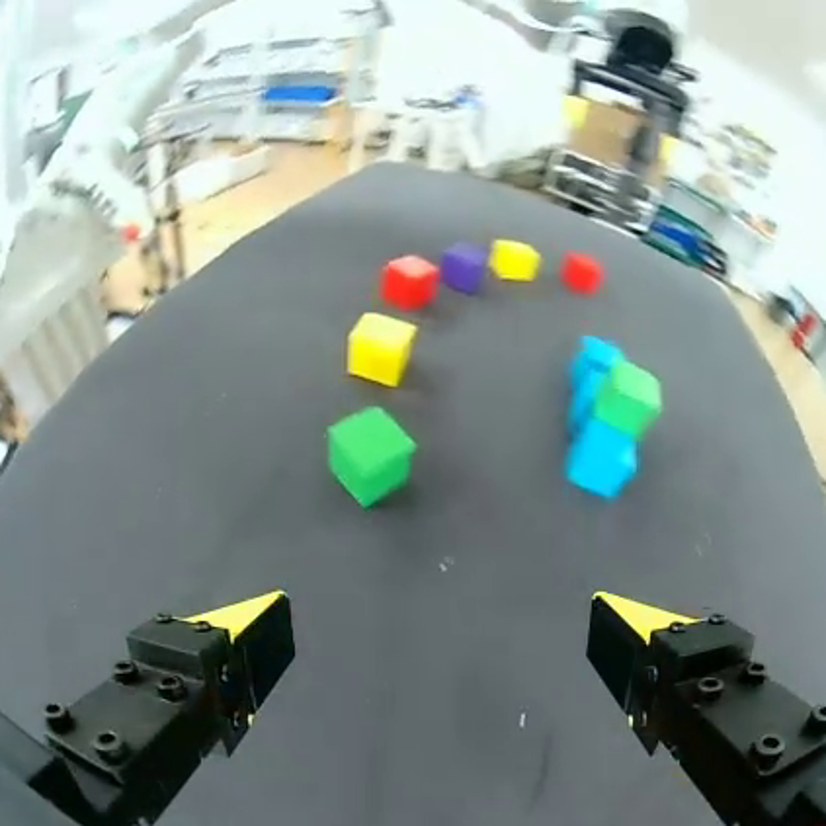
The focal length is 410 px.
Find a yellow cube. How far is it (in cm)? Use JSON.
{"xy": [379, 340], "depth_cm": 23.0}
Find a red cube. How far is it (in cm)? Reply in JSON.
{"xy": [411, 278], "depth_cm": 28.6}
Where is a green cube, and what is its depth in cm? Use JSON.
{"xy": [627, 405], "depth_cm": 21.3}
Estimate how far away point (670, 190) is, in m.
3.042
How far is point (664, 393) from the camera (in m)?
0.328
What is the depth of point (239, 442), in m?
0.201
